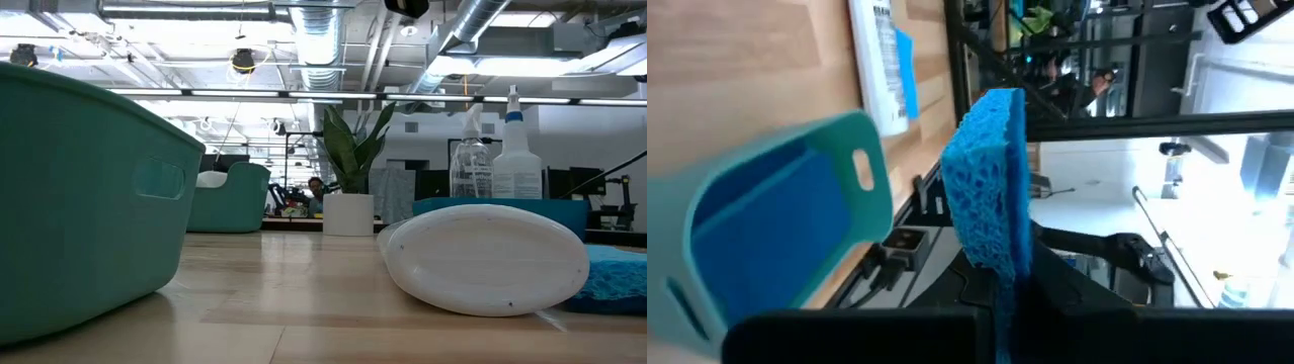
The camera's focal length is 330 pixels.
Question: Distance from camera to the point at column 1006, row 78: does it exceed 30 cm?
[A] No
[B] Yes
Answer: B

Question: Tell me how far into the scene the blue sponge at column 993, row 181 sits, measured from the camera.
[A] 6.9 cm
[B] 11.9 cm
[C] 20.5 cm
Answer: A

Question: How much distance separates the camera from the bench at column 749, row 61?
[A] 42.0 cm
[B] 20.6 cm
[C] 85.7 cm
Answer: B

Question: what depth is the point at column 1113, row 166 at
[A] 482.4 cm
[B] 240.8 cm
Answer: A

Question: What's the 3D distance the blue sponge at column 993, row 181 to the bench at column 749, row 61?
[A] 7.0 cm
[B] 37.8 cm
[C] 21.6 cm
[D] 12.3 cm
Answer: C

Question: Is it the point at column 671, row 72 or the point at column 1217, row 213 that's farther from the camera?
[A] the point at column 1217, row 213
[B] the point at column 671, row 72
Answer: A

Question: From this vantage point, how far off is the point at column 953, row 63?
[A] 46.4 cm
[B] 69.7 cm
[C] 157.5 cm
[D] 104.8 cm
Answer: B

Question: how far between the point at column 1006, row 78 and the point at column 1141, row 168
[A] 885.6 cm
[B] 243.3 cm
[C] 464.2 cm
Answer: C

